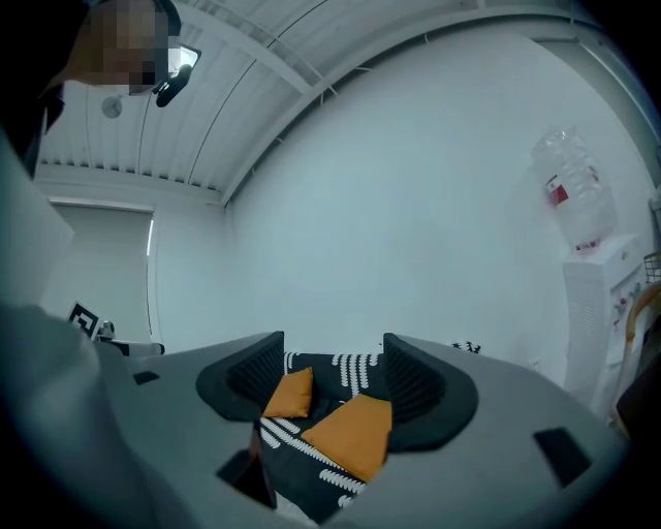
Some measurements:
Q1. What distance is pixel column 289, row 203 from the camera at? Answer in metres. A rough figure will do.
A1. 1.23 m

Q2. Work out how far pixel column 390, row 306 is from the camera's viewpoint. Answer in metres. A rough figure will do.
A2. 0.75 m

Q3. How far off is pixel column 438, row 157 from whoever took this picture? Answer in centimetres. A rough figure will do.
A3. 62 cm

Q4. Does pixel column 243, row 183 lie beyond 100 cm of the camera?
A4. yes

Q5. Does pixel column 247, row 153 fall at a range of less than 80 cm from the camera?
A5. no

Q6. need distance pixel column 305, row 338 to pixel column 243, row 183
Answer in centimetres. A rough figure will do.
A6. 204 cm

